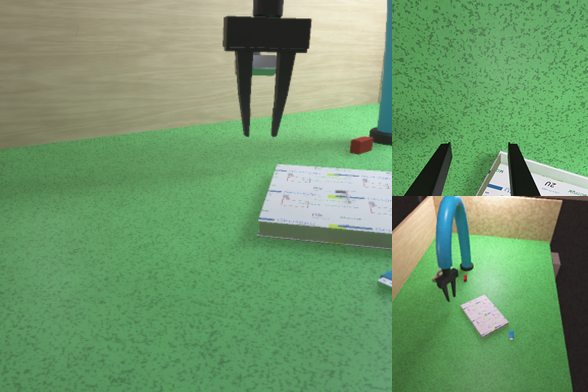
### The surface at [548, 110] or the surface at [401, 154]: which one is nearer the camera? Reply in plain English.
Looks like the surface at [548, 110].

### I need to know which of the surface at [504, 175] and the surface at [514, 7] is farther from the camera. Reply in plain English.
It would be the surface at [504, 175].

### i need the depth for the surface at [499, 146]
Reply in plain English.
Maybe 17.2 centimetres.

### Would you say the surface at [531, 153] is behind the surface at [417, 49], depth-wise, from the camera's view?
yep

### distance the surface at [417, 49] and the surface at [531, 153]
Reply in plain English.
Just about 13.9 centimetres.

